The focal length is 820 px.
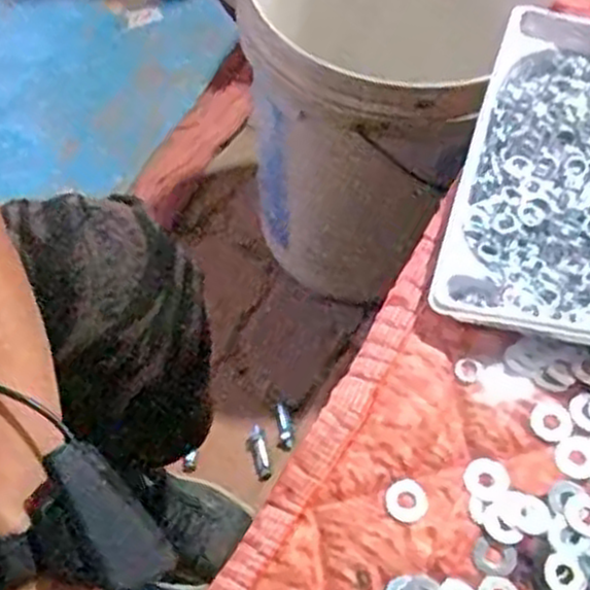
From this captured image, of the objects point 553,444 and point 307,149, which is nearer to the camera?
point 553,444

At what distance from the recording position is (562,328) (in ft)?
1.494

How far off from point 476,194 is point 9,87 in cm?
93.7

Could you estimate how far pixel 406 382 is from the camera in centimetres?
45.9

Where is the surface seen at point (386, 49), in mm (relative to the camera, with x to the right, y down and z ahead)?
(106, -287, 1002)

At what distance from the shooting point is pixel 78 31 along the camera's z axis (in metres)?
1.216

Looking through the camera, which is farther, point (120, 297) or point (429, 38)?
point (429, 38)

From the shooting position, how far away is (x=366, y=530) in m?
0.419

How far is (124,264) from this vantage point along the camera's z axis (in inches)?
17.45

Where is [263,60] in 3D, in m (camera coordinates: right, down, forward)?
(-0.029, -0.206, 0.740)

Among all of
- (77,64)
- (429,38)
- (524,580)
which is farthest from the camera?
(77,64)

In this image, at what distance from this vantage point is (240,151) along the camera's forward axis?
112.8cm

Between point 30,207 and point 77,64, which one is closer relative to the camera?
point 30,207

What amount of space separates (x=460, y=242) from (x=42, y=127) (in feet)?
2.978

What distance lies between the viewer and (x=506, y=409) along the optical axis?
1.501 ft

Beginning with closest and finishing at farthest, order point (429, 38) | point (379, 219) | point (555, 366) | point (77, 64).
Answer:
point (555, 366) < point (379, 219) < point (429, 38) < point (77, 64)

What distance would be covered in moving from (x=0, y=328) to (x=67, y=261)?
6.1cm

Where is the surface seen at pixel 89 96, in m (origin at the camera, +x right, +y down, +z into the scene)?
(-0.305, -0.293, 1.219)

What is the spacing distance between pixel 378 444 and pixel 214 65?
837 mm

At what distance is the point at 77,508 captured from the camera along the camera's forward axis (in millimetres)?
344

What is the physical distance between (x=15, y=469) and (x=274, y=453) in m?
0.568

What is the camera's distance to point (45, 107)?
4.029 feet

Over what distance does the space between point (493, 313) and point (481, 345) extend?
21mm
